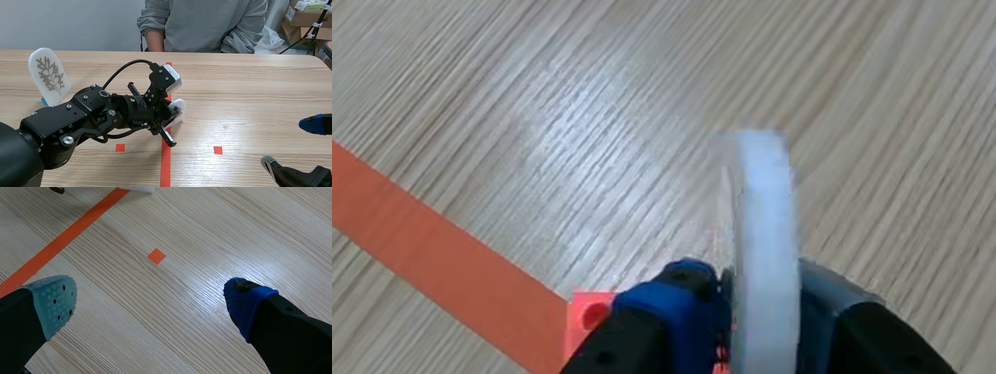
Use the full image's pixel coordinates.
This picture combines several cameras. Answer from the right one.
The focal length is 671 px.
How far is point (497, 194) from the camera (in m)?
0.196
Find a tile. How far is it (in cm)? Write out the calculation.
Location: (757, 301)
Edges: (731, 314), (798, 316)
Apparent size = √((798 - 731)² + (316 - 314)²) = 67 px
Real size ≈ 1.2 cm
Depth = focal length × real size / apparent size = 671 × 1.2 / 67 = 12.0 cm
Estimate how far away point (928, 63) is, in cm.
18.9
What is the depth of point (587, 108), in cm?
20.1
